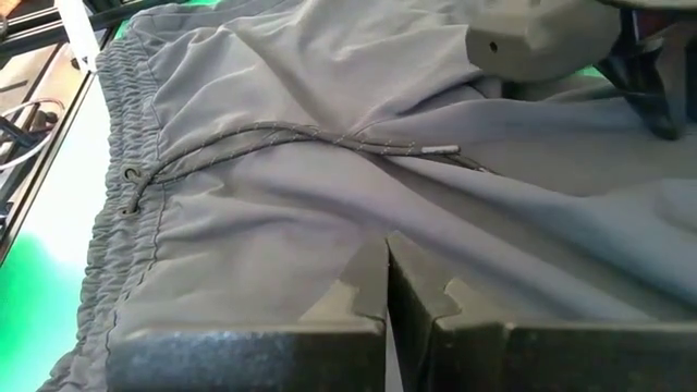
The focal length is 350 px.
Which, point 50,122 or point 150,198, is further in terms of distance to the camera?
point 50,122

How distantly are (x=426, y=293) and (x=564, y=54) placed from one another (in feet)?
0.463

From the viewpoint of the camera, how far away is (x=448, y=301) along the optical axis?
0.064m

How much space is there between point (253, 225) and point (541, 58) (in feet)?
0.488

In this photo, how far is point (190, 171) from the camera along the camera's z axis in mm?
180

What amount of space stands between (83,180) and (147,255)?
218mm

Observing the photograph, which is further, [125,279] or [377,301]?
[125,279]

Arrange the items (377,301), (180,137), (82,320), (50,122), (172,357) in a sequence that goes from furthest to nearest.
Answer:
(50,122)
(180,137)
(82,320)
(377,301)
(172,357)

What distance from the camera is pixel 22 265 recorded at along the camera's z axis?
0.875 feet

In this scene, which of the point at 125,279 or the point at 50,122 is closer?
the point at 125,279

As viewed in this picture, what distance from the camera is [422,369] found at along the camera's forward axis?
0.224 feet

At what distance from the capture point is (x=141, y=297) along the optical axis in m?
0.137

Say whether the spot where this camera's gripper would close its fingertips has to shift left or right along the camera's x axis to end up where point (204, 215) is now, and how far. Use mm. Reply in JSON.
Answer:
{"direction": "left", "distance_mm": 76}

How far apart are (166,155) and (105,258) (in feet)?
0.195

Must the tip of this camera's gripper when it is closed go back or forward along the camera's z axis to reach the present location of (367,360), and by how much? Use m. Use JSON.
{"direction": "back", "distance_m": 0.075}

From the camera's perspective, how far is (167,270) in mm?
146

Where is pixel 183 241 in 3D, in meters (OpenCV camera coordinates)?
(-0.073, 0.020, 0.158)

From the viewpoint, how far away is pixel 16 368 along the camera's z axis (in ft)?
0.707

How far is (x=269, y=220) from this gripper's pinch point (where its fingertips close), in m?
0.071

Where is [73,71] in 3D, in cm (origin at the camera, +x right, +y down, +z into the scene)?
(-33.3, -15.2, 42.5)

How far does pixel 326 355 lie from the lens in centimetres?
3.4

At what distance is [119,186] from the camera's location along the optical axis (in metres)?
0.180

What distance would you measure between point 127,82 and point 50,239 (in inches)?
5.97

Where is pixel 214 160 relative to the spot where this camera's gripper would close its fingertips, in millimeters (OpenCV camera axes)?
(-79, -37, 72)

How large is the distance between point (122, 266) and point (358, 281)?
0.423ft

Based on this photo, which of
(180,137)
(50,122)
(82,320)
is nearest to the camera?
(82,320)

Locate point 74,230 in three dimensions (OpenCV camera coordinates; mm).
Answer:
(-216, 27, 277)
